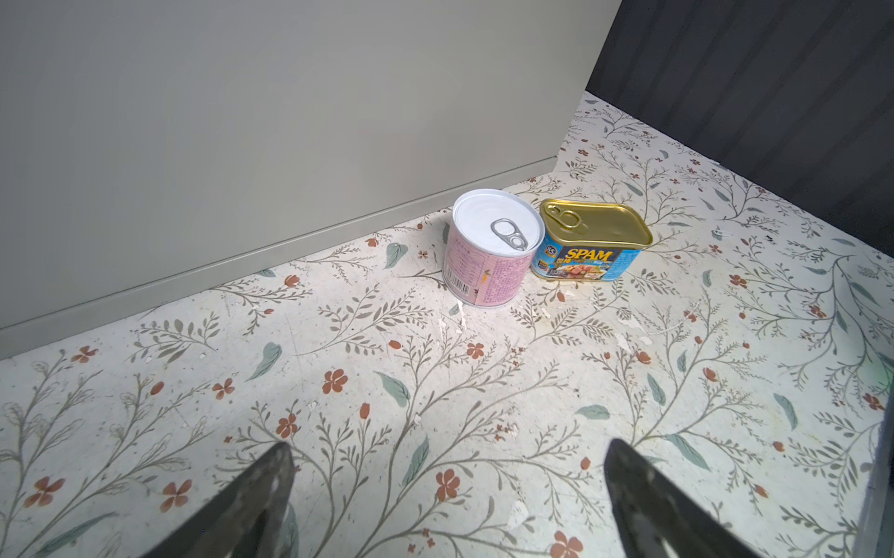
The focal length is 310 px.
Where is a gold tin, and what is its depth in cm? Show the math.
Position in the image: (597, 237)
Opposite edges: (589, 280), (595, 203)
Apparent span = √((595 − 589)² + (280 − 203)²) = 77 px
Physical span ≈ 6.9 cm
Depth = focal length × physical span ÷ apparent span = 310 × 6.9 ÷ 77 = 27.8 cm
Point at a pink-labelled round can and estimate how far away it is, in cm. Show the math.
Position in the image: (498, 229)
Opposite edges: (484, 307), (503, 191)
Apparent span = √((503 − 484)² + (307 − 191)²) = 118 px
Physical span ≈ 9.4 cm
Depth = focal length × physical span ÷ apparent span = 310 × 9.4 ÷ 118 = 24.7 cm
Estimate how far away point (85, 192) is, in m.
0.17
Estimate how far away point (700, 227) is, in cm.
39.3
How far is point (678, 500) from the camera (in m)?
0.07
